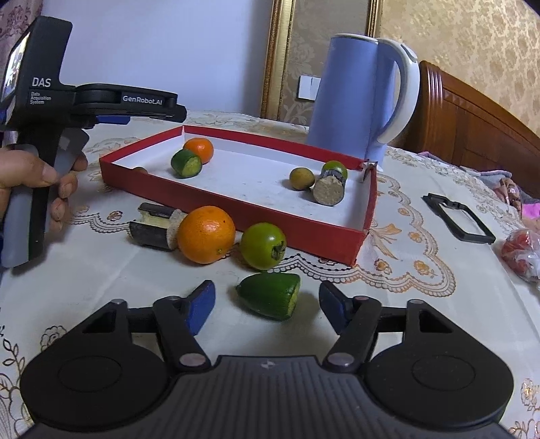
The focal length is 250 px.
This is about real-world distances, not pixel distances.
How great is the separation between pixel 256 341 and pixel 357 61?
394 mm

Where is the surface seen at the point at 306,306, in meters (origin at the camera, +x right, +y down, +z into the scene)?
(0.028, 0.056, 0.166)

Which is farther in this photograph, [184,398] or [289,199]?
[289,199]

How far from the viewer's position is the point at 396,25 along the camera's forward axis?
0.692m

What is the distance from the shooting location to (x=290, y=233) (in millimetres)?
203

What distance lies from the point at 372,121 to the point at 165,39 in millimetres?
943

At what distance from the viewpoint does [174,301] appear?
92 mm

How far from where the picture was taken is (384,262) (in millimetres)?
211

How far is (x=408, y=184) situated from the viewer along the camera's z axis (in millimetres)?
385

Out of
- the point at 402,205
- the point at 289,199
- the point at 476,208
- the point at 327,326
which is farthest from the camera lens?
the point at 476,208

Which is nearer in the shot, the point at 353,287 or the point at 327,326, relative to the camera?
the point at 327,326

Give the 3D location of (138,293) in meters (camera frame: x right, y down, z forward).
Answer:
(-0.090, 0.048, 0.156)

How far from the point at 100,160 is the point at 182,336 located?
29.2cm

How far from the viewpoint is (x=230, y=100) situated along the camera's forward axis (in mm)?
944

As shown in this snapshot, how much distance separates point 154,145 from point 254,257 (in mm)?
283

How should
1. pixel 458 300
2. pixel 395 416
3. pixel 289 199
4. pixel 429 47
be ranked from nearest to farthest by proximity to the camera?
1. pixel 395 416
2. pixel 458 300
3. pixel 289 199
4. pixel 429 47

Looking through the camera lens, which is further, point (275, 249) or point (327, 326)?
point (275, 249)

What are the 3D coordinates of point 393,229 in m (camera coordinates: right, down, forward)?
(0.144, 0.005, 0.261)

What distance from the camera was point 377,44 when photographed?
28.9 cm

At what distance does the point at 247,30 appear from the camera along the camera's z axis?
778 mm

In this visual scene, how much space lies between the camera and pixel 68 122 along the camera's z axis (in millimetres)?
135

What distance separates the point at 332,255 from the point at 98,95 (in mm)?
222

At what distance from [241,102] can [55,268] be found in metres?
0.961
